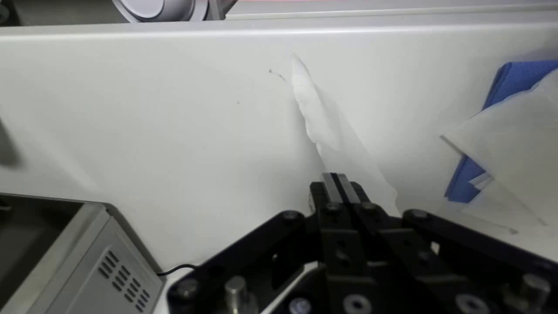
the blue cloth at 516,82 observed depth - 25.7cm
depth reading for the microwave at 92,266 - 46.8cm
farther from camera (point 549,118 vs point 84,263) - point 84,263
point 210,42 distance to camera - 28.6cm
camera depth of point 435,168 - 34.7cm
point 177,290 or point 116,12 nearer camera - point 177,290
depth of point 236,236 - 52.7cm
dist the blue cloth at 516,82 to the microwave at 92,266 - 58.7cm
